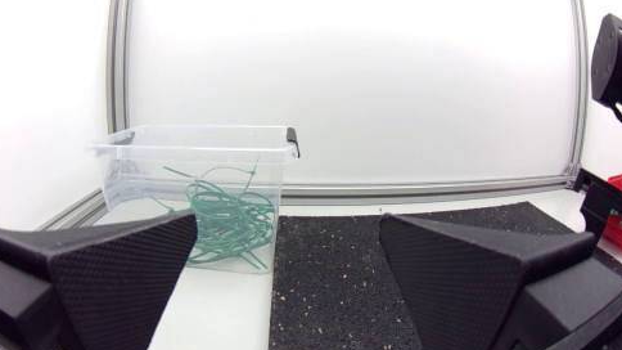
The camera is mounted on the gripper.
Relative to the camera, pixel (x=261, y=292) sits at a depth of 33.9 centimeters.
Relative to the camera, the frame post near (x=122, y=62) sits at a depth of 50.2 centimeters.
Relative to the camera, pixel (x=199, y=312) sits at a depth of 29.0 centimeters.
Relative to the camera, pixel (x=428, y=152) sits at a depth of 65.5 centimeters.
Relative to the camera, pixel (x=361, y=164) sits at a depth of 64.9 centimeters.
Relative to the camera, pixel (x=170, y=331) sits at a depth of 25.2 centimeters.
